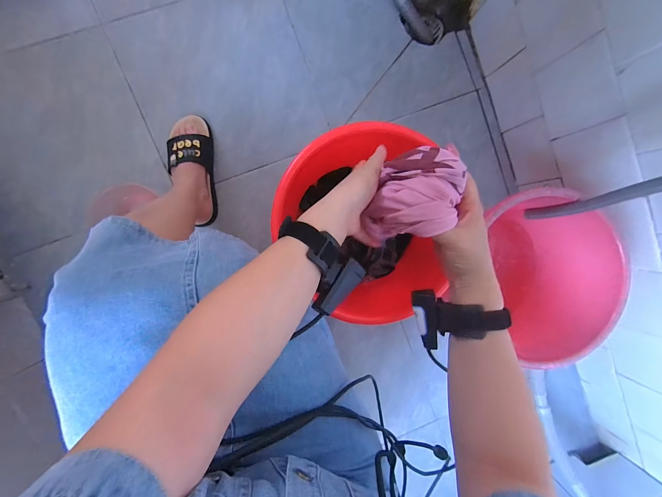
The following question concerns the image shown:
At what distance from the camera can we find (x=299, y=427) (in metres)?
0.307

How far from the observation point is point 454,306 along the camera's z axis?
32.1 centimetres

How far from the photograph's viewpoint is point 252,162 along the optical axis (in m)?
0.672

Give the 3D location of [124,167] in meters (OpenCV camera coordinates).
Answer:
(-0.469, -0.185, 0.634)

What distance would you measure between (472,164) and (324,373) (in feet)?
2.210

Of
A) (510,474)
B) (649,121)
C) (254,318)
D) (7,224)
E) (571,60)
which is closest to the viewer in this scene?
(254,318)

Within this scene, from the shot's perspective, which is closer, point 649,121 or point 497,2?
point 649,121

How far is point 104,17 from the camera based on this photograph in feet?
2.029

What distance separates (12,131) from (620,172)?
1.236 m

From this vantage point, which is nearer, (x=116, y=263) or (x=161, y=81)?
(x=116, y=263)

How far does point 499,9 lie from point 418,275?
2.059 ft

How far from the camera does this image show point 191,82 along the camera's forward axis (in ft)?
2.121

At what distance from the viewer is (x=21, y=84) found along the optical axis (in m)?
0.605

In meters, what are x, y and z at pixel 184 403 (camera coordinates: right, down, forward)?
(-0.100, 0.105, 0.190)

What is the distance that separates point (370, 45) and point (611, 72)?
488mm

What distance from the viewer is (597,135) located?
0.529 metres

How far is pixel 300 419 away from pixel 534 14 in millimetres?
834

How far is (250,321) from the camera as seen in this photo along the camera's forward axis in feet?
0.754

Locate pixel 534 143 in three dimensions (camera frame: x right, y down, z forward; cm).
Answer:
(48.1, -24.8, 65.9)

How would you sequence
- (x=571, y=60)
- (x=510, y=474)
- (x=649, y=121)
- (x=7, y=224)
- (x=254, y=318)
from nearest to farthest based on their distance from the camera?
(x=254, y=318) → (x=510, y=474) → (x=649, y=121) → (x=571, y=60) → (x=7, y=224)

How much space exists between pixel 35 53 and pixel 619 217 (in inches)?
48.92

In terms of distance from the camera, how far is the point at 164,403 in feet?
0.613

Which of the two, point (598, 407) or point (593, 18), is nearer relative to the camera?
point (593, 18)
